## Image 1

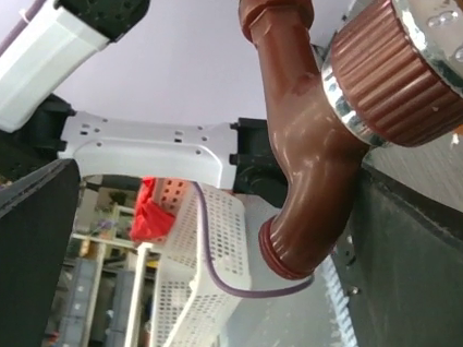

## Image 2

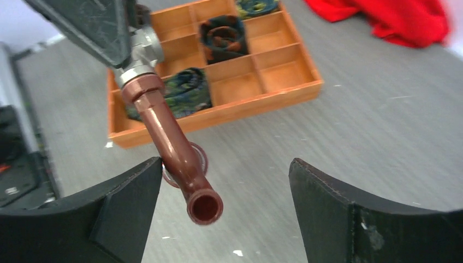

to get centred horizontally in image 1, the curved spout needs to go left.
